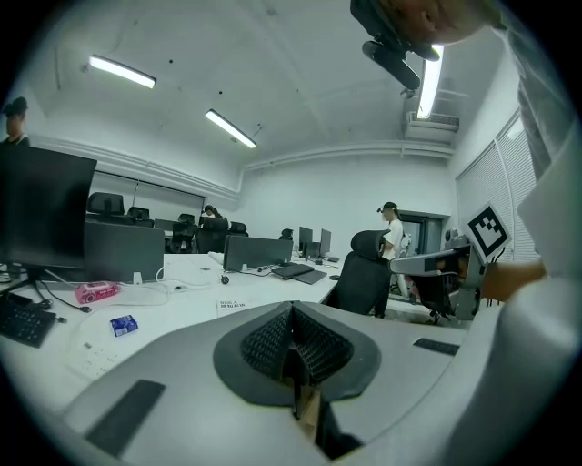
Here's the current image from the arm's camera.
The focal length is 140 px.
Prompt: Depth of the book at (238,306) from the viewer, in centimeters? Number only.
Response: 47.6

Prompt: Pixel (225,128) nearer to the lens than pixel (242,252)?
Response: No.

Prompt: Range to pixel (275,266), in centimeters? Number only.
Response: 124.1

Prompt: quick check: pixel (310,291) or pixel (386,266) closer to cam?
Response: pixel (386,266)

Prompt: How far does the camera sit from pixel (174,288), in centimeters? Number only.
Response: 49.2

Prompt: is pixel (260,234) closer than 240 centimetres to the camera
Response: No.

